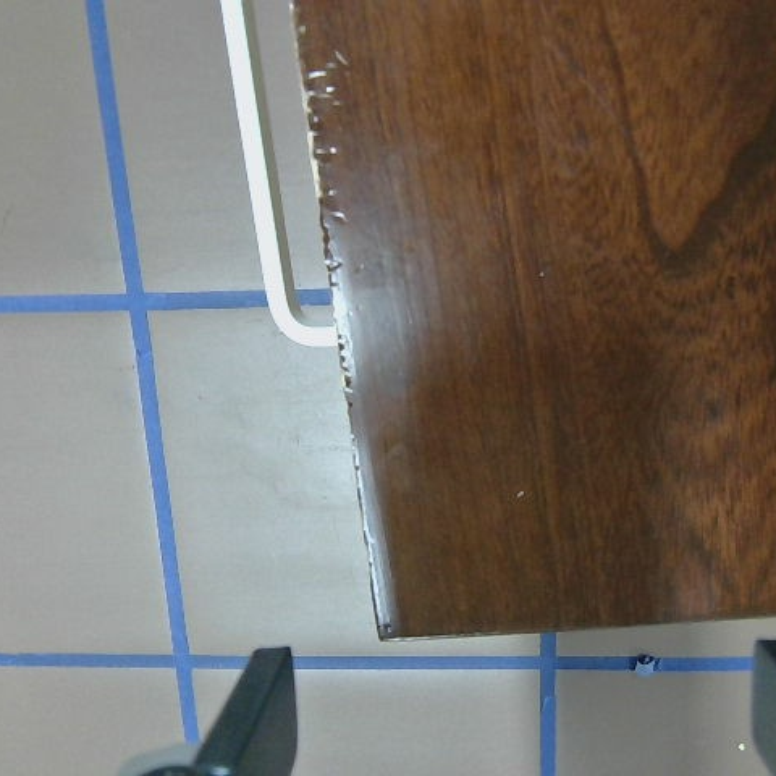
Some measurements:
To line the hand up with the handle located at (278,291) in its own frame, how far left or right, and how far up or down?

8.1 cm to the left / 8.0 cm up

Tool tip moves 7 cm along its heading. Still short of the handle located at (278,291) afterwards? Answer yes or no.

yes

